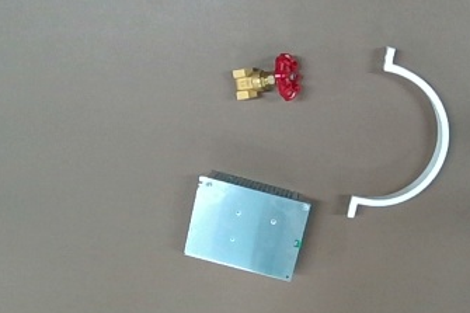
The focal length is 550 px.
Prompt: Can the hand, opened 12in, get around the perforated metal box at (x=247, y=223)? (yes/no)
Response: yes

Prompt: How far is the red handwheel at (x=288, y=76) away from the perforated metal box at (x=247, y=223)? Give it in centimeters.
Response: Around 17.4cm, point to point.

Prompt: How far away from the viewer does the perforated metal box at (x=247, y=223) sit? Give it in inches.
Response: 24.6in.

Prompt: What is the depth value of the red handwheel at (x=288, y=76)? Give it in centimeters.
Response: 58.6cm, roughly.

